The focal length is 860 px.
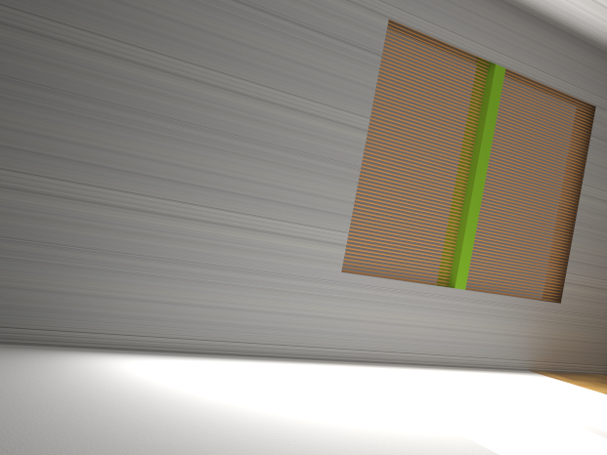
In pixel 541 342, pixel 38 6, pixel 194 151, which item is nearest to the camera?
pixel 38 6

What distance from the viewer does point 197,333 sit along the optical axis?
18.9 ft

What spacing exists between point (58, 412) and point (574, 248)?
18.9 ft

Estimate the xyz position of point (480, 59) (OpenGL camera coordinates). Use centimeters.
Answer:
(153, 146, -733)

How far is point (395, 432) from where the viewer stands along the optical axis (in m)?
4.47

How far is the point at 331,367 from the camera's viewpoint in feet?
20.2

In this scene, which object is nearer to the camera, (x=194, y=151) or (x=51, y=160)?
(x=51, y=160)

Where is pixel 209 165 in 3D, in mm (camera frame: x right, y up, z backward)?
(-603, 403, -5645)

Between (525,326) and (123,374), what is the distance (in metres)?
4.32

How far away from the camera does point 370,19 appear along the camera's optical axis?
20.7 feet

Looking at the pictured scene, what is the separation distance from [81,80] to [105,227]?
87cm

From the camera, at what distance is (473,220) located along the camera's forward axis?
724 centimetres

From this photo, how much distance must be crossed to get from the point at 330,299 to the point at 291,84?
161 centimetres

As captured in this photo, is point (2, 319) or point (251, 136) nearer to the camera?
point (2, 319)

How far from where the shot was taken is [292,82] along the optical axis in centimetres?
596

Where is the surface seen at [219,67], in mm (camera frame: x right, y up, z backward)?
(-538, 1031, -5600)

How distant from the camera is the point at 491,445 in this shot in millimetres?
4532

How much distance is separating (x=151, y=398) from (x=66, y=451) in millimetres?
1053

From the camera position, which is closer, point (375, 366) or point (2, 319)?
point (2, 319)

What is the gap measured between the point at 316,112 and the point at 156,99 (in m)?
1.24

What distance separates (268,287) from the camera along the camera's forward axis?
6.04 meters

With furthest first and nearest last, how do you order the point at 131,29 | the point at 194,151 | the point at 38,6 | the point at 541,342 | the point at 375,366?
the point at 541,342 > the point at 375,366 > the point at 194,151 > the point at 131,29 > the point at 38,6

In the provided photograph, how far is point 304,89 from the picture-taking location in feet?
19.8
